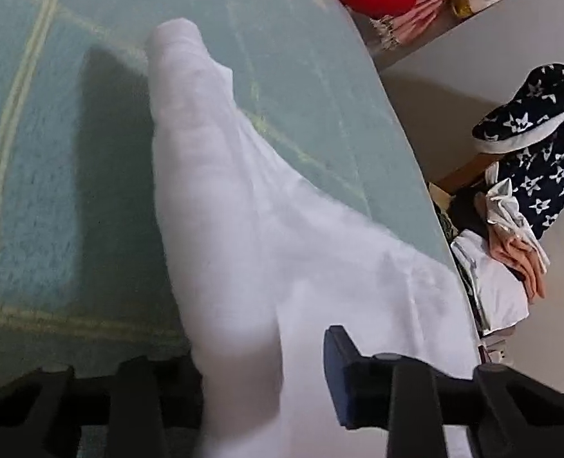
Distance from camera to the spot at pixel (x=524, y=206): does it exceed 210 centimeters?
No.
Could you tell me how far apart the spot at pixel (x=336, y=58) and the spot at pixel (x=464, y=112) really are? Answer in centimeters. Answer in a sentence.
In the real scene, the spot at pixel (x=336, y=58) and the spot at pixel (x=464, y=112) are separated by 127.9 centimeters, point to point.
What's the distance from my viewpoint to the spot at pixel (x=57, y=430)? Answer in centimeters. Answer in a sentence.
In this image, the depth of the spot at pixel (x=57, y=430) is roughly 7.4 centimeters.
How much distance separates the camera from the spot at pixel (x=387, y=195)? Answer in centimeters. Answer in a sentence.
The range from the camera to the spot at pixel (x=387, y=195) is 47.9 centimeters.
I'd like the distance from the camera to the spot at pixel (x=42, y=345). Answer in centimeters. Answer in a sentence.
The z-distance from the camera to the spot at pixel (x=42, y=345) is 13.0 centimeters.
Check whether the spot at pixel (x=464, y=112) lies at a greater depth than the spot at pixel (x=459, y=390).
Yes.
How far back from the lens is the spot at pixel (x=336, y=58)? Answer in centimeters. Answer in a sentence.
In this image, the depth of the spot at pixel (x=336, y=58) is roughly 56.9 centimeters.
